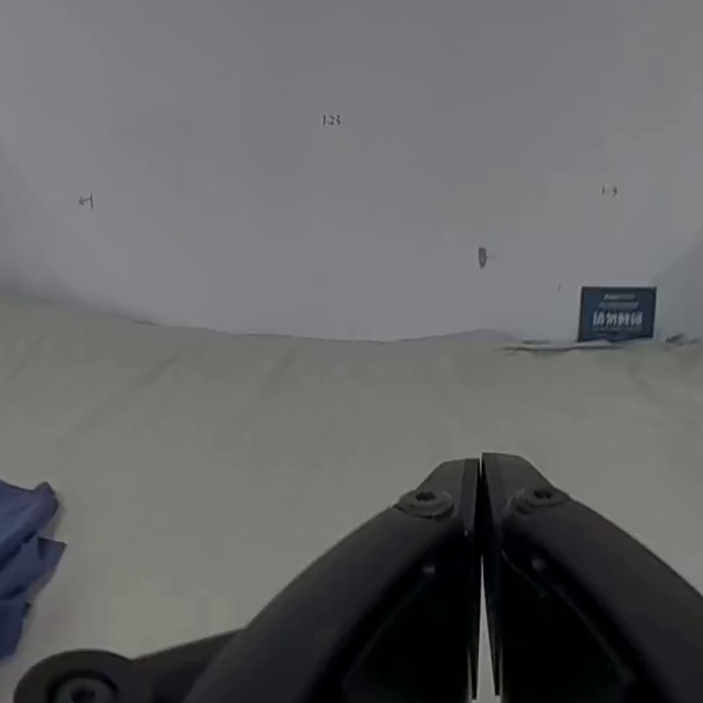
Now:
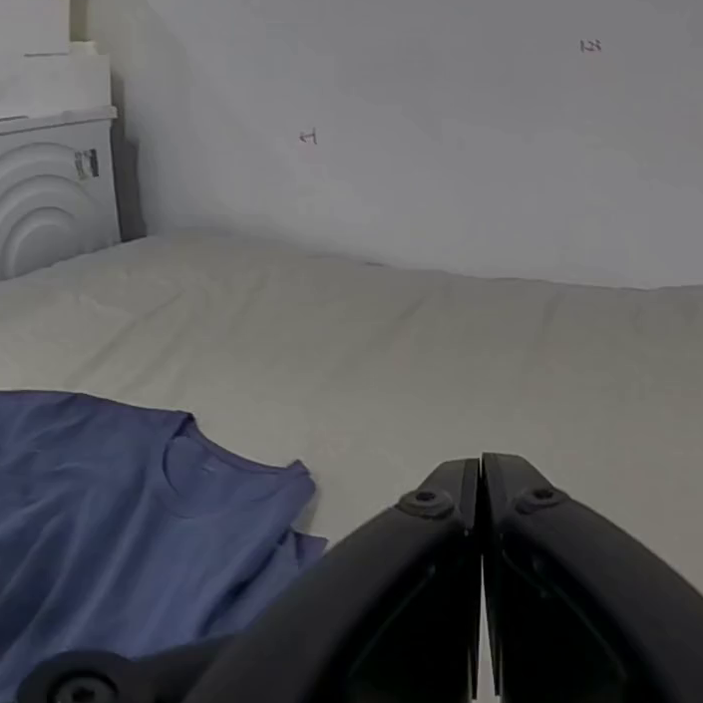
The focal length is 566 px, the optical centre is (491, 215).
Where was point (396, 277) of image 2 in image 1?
[159, 334]
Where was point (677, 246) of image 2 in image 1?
[414, 301]
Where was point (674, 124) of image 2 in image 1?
[407, 190]
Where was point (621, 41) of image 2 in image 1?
[360, 115]
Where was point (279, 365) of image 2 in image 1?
[44, 410]
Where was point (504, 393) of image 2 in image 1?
[226, 432]
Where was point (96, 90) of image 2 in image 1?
out of view
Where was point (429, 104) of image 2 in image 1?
[190, 172]
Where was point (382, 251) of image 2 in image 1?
[152, 310]
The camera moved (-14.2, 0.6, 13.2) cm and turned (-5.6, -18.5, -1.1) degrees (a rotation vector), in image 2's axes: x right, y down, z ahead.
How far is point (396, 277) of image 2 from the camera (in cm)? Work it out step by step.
Match in image 1: (159, 334)
Lens distortion: too large to triangulate
Depth ≈ 108.8 cm
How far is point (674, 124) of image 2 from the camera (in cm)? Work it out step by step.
Match in image 1: (407, 190)
Lens distortion: too large to triangulate
Depth ≈ 104.9 cm
